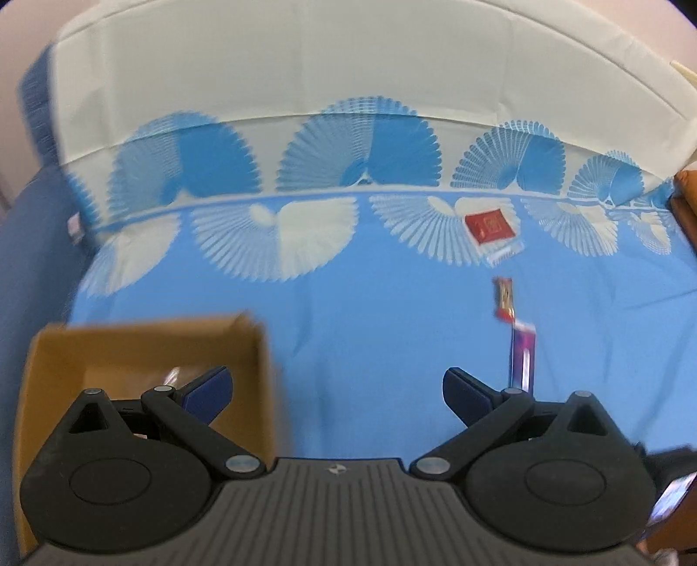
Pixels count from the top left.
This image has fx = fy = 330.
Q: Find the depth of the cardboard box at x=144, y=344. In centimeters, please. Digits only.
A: 28.4
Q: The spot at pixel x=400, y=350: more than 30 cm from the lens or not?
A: Yes
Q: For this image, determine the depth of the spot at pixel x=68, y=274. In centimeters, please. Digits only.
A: 38.8
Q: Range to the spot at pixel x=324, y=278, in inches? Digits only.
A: 17.8
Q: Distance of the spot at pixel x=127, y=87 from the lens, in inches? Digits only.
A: 12.9
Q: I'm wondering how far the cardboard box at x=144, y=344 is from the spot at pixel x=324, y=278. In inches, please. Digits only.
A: 10.0
